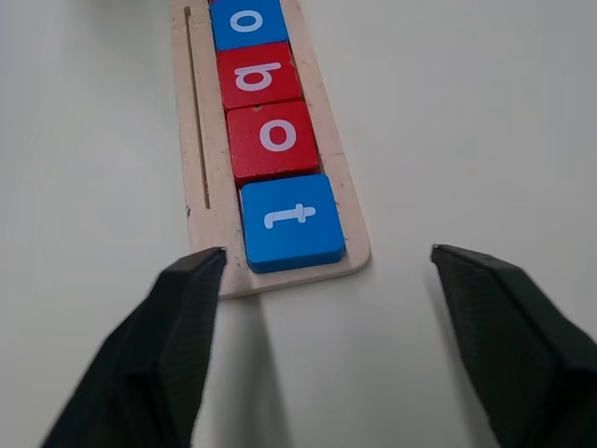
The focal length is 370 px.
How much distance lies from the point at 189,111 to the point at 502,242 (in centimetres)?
12.9

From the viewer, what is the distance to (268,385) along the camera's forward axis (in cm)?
11.4

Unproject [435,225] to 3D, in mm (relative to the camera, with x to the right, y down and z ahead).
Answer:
(51, 1, 133)

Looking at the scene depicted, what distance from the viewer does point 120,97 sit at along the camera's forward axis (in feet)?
0.518

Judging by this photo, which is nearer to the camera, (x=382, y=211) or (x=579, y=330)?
(x=579, y=330)

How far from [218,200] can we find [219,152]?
20mm

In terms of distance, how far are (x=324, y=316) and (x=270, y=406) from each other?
32 mm

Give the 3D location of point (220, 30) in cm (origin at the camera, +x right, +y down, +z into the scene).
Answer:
(-3.2, -8.4, 15.8)

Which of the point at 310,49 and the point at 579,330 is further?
the point at 310,49

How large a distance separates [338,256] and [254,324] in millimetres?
36

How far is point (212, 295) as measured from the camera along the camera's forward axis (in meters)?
0.090

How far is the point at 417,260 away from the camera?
0.128m

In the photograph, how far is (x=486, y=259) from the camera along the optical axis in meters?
0.085

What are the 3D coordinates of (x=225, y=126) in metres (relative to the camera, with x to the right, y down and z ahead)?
(-0.027, -0.038, 0.143)

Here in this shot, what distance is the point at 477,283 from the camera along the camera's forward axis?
81 mm

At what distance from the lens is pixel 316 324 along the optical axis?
12.1cm

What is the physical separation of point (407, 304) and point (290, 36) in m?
0.123

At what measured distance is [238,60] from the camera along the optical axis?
15.1cm

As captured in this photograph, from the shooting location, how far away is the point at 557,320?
0.065m

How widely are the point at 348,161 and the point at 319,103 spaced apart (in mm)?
27
